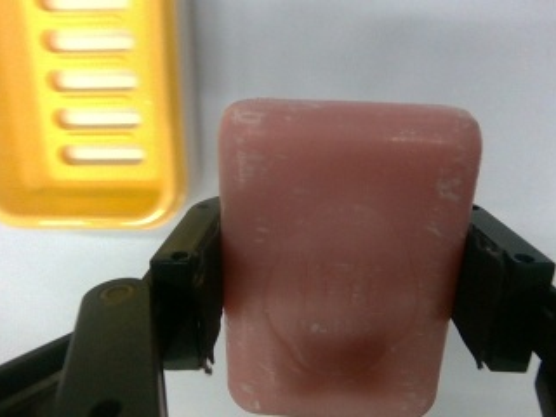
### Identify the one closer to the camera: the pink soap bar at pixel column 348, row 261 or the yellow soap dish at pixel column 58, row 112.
The pink soap bar

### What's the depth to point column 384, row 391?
Roughly 74 mm

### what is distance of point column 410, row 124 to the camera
Roughly 66 mm

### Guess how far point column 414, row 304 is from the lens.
Roughly 73 mm

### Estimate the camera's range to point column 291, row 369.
Roughly 75 mm

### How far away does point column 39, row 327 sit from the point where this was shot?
Roughly 225 mm

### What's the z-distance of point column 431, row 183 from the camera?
Roughly 68 mm

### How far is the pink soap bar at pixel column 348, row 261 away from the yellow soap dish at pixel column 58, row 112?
Roughly 169 mm

